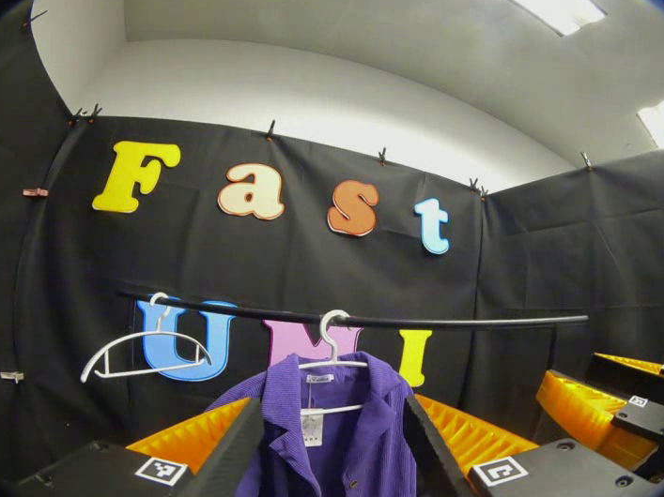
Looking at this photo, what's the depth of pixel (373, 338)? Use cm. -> 100.0 cm
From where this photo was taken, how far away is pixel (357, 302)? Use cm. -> 100.3 cm
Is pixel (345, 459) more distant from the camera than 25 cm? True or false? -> True
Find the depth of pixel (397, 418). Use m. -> 0.426 m
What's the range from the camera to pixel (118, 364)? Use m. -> 0.693 m
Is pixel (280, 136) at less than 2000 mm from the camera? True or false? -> True
